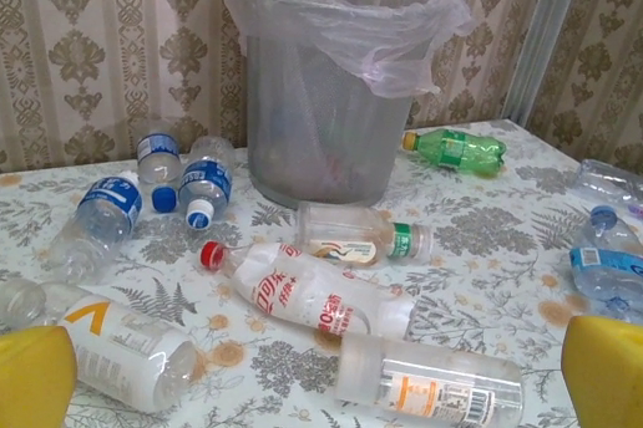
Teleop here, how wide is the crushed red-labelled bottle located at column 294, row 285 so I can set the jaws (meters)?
A grasp on the crushed red-labelled bottle located at column 294, row 285 requires a jaw opening of about 0.070 meters.
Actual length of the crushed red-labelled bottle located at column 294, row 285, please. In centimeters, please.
At full length, the crushed red-labelled bottle located at column 294, row 285 measures close to 23.5 centimeters.
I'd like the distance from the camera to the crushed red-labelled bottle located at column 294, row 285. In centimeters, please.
From where the picture was taken, the crushed red-labelled bottle located at column 294, row 285 is about 48.4 centimeters away.
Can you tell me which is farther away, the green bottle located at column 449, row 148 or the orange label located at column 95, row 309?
Of the green bottle located at column 449, row 148 and the orange label located at column 95, row 309, the one farther from the camera is the green bottle.
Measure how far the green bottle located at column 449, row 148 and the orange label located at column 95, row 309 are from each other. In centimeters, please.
The green bottle located at column 449, row 148 and the orange label located at column 95, row 309 sit about 57.1 centimeters from each other.
